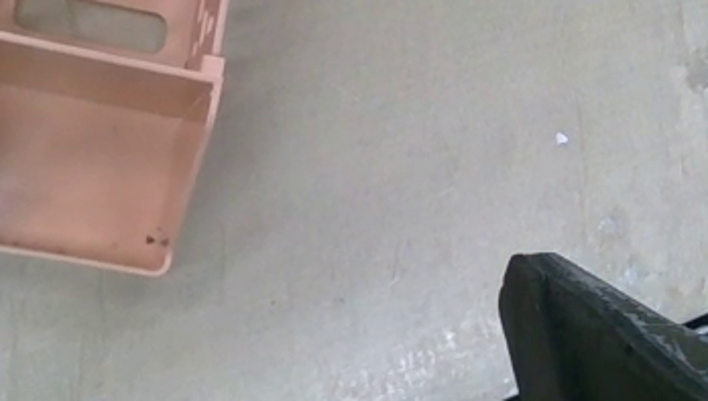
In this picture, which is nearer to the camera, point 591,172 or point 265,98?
point 265,98

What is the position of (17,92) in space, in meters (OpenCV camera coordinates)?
(-0.127, -0.041, 0.320)

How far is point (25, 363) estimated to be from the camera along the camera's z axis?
1.061ft

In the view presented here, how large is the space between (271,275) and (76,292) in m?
0.076

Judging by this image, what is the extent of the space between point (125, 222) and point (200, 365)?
0.063 m

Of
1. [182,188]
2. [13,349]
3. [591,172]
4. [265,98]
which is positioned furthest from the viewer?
[591,172]

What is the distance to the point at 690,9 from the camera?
416mm

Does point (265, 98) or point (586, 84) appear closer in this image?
point (265, 98)

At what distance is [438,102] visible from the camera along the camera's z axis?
37.6cm

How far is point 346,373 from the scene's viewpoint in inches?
14.19

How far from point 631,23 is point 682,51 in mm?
29

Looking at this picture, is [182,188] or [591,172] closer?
[182,188]

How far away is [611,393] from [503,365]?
267mm

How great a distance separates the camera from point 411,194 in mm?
371

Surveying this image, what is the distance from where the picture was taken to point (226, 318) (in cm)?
34.6

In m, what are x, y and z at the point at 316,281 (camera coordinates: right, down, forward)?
(-0.016, 0.032, 0.358)

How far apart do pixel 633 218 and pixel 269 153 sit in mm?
169

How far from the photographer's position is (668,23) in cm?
41.2

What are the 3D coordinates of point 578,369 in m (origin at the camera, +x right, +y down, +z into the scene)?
(0.032, 0.024, 0.132)

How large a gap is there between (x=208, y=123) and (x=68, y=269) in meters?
0.108

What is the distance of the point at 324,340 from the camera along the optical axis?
358 millimetres

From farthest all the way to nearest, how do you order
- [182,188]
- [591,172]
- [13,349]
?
1. [591,172]
2. [13,349]
3. [182,188]

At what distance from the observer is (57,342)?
1.074 feet
